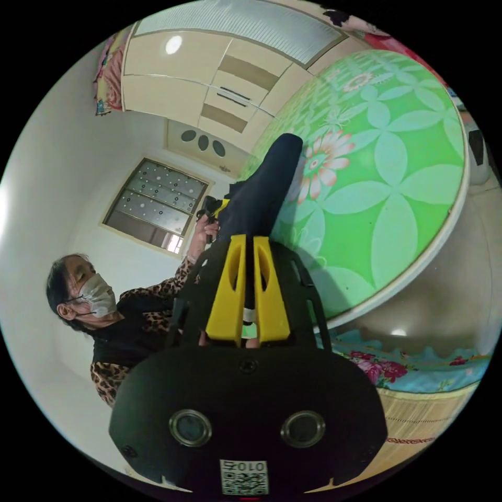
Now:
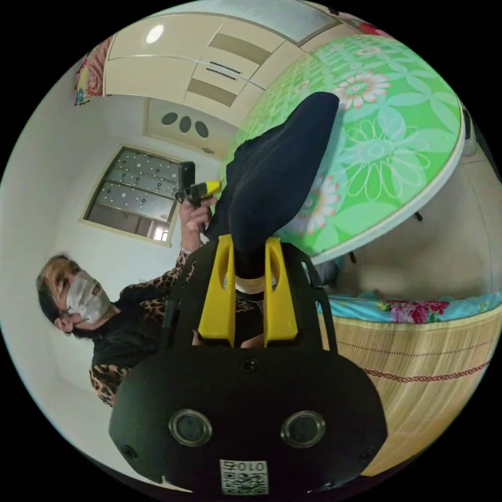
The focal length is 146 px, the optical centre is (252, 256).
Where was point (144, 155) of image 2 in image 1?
[164, 168]
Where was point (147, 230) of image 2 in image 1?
[162, 241]
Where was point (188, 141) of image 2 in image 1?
[206, 159]
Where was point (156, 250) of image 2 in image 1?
[168, 260]
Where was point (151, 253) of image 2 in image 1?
[164, 263]
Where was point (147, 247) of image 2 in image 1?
[160, 257]
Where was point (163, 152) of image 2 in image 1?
[182, 168]
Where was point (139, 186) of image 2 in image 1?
[157, 198]
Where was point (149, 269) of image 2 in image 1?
[160, 277]
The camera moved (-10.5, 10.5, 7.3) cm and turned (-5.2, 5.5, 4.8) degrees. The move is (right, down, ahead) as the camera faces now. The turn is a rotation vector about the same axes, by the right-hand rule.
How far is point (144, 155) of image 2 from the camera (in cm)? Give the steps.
In image 1: (164, 168)
Lens distortion: too large to triangulate
Estimated depth ≈ 193.9 cm
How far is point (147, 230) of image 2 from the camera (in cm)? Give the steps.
In image 1: (162, 241)
Lens distortion: too large to triangulate
Estimated depth ≈ 208.1 cm
